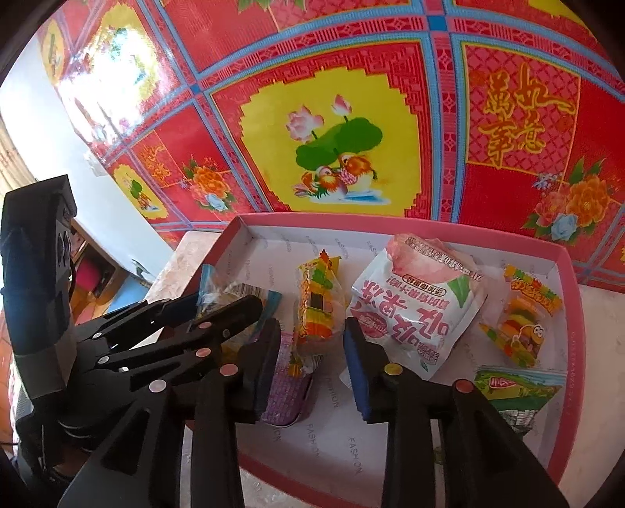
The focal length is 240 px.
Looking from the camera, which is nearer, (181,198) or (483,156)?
(483,156)

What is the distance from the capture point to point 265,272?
20.3 cm

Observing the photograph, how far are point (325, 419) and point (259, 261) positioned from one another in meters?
0.143

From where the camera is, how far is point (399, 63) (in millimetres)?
75

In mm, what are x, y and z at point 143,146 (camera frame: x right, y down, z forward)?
(-173, -118, 179)

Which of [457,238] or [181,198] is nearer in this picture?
[457,238]

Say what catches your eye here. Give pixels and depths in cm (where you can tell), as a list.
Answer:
- gummy packet (524, 313)
- purple packet (285, 387): 12.3 cm
- green packet (516, 391)
- striped orange-green packet (316, 309)
- white-pink pouch (414, 309): 11.5 cm

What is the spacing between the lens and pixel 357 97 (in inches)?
3.89

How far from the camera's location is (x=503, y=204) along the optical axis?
0.353ft

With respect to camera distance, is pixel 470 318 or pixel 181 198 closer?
pixel 470 318

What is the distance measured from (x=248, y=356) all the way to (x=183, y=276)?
0.195 m

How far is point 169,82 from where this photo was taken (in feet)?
0.368

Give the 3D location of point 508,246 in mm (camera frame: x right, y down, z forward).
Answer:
(132, -10, 122)

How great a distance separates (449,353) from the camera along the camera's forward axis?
0.100 m

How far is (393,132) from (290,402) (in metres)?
0.157

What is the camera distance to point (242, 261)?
8.65 inches

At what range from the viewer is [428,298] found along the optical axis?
116 mm

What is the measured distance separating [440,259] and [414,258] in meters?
0.016
